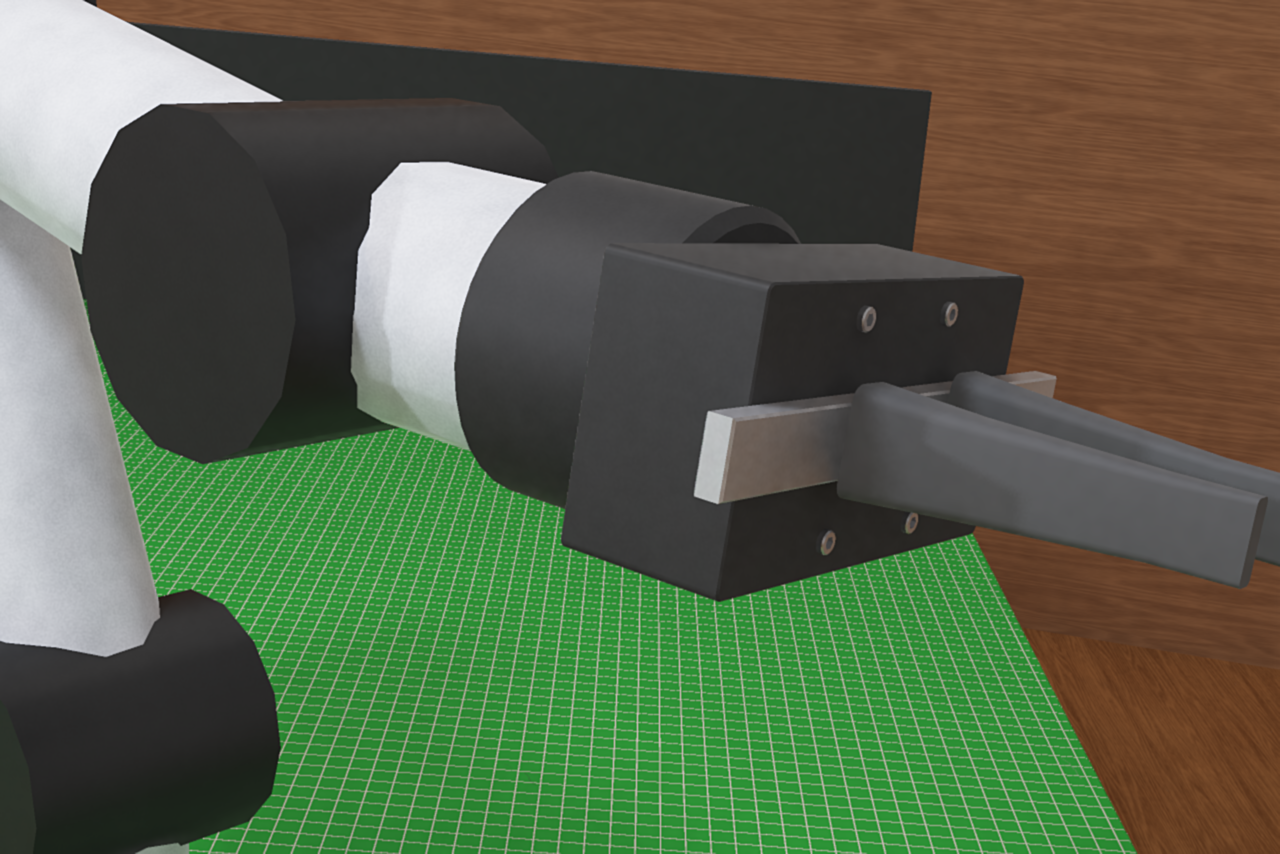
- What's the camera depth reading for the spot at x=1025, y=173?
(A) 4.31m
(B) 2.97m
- (B) 2.97m
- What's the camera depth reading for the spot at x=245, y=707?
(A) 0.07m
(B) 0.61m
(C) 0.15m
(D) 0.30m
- (B) 0.61m
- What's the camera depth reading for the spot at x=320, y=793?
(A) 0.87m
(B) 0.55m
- (A) 0.87m
